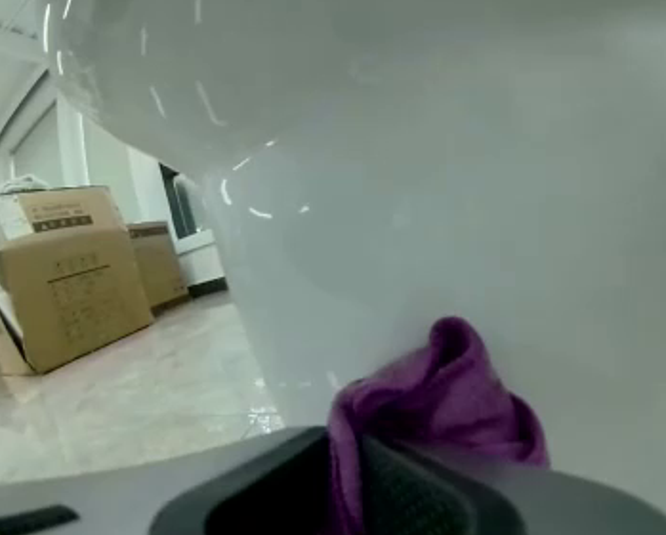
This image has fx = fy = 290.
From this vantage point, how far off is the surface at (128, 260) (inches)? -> The camera is 45.7 inches from the surface at (128, 260).
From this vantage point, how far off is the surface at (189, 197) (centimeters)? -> Looks like 226.7 centimeters.
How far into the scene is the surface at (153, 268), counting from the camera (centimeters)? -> That's 154.3 centimeters.
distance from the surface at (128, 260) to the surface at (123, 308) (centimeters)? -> The distance is about 22.0 centimeters.
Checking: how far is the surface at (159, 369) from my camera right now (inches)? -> The depth is 21.0 inches.
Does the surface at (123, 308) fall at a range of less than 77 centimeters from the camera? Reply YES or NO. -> NO
